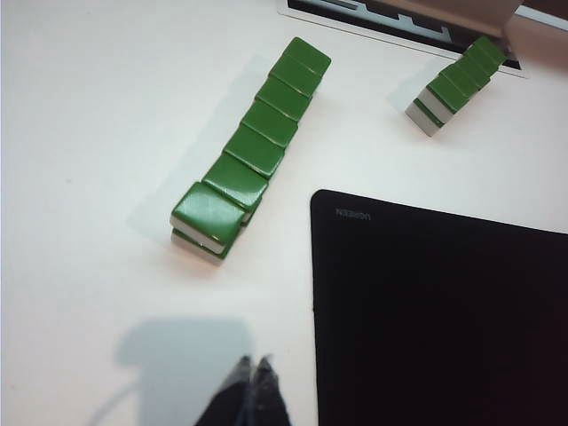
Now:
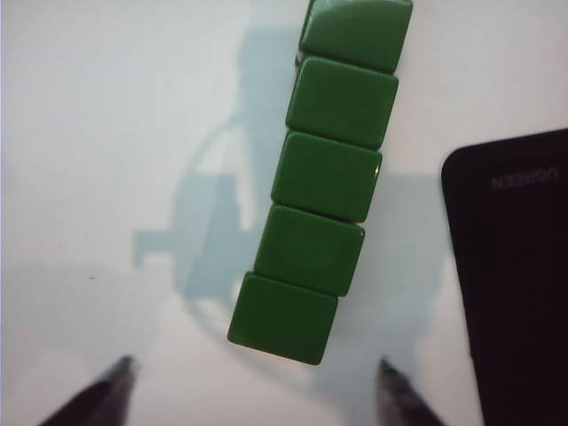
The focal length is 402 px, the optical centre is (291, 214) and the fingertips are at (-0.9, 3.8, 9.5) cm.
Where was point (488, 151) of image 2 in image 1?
[336, 195]
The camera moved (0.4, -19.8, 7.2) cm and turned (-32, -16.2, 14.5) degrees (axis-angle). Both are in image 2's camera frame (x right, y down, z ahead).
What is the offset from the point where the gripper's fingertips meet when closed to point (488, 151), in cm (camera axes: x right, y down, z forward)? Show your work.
Same point in image 1: (336, 195)
Lens distortion: small
Without the rotation = (336, 195) rotated by (32, 16.2, -14.5) degrees = (442, -111)
Parallax in y = -111 - 151 = -262 px
Pixels from centre = -111 - 214 = -325 px
Depth = (focal length * move down - pixels from centre * move ahead) / parallax = (402 * (-19.8) - (-325) * 7.2) / (-262) = (-7959.6 - (-2340)) / (-262) = -5619.6 / (-262) = 21.4 cm
Right of the camera = (x - centre x) * depth / focal length = (488 - 291) * 21.4 / 402 = 10.5 cm
Down from the camera = (y - centre y) * depth / focal length = (151 - 214) * 21.4 / 402 = -3.4 cm
From the fingertips = (right, down, depth) - fingertips = (10.5, -3.4, 21.4) - (-0.9, 3.8, 9.5) = (11.4, -7.2, 11.9) cm
Would the fingertips close on that exact spot? no
